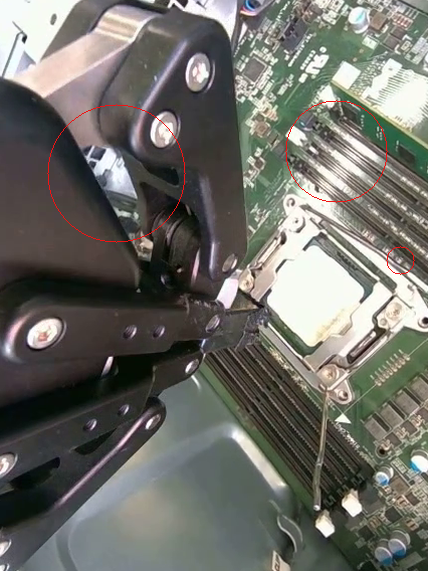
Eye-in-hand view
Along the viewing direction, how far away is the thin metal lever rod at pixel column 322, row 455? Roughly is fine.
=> Somewhere near 21 cm.
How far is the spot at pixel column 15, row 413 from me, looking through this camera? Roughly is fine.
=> 7 cm, roughly.
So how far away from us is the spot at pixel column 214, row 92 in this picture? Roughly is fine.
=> The spot at pixel column 214, row 92 sits about 8 cm away.
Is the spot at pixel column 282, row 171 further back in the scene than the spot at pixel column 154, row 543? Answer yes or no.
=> Yes
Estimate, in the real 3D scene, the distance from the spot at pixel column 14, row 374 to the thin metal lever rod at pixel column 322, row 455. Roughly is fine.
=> I'd say 19 cm.
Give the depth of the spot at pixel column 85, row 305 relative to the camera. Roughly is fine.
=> Roughly 7 cm.
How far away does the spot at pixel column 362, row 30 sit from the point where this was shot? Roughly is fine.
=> 20 cm or so.
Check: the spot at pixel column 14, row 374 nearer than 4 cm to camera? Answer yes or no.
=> No
